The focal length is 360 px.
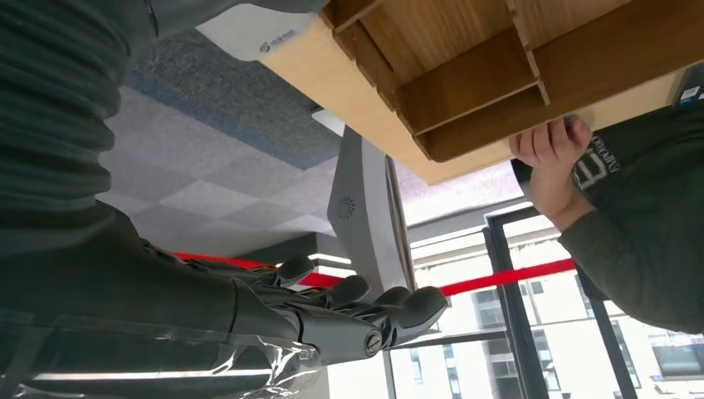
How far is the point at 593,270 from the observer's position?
77.9cm

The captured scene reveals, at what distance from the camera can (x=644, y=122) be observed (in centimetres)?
79.7

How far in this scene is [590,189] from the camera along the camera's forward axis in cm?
84.3

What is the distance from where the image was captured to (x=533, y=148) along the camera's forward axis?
53.7 cm

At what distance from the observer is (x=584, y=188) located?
0.863 meters

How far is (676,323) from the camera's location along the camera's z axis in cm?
68.9

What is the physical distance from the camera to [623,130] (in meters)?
0.824
